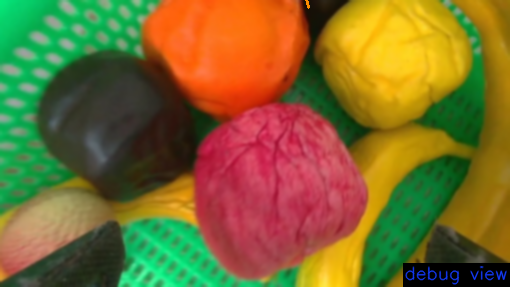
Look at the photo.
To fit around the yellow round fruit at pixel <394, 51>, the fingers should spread 2.5 inches.
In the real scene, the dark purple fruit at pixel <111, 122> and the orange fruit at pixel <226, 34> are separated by 2.2 inches, point to point.
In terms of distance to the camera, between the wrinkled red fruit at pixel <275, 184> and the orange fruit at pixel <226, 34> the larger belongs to the orange fruit.
